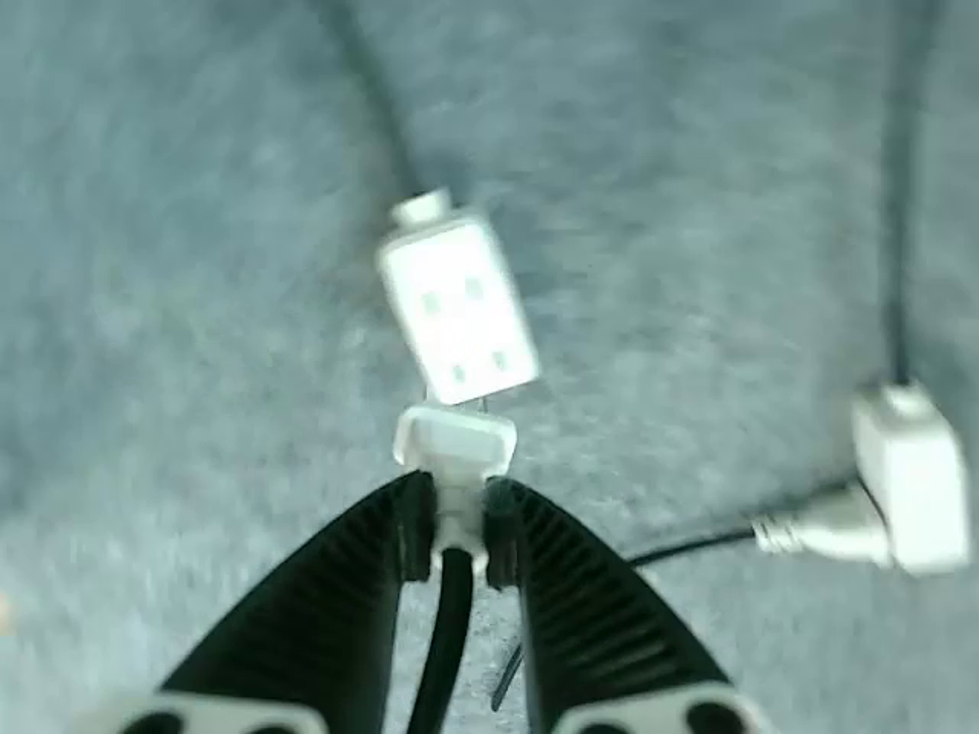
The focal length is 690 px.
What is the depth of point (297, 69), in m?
0.174
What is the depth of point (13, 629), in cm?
23.8
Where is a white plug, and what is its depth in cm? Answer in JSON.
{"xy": [453, 298], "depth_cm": 17.9}
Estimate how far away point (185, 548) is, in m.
0.228
